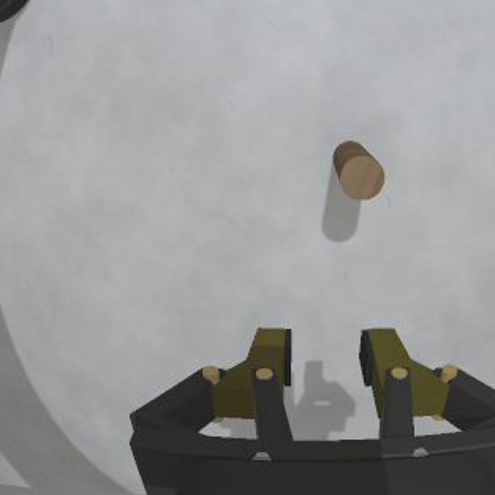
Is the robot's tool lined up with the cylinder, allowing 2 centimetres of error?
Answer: no
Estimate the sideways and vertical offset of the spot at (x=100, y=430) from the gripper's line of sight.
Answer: The lateral and vertical move bringing the gripper in line with the spot at (x=100, y=430) is 21.4 centimetres to the left and 24.1 centimetres down.
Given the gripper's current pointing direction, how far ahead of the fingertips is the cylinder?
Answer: Depth-wise, along the approach, the cylinder lies in front of the fingers by 10.1 centimetres.
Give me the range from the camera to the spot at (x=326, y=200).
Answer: The camera sees the spot at (x=326, y=200) at a depth of 30.7 centimetres.
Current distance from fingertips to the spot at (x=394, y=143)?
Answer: From the end effector fingertips to the spot at (x=394, y=143) it is 18.5 centimetres.
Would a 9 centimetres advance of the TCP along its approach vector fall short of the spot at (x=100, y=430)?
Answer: yes
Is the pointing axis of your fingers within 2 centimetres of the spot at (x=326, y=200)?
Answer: yes
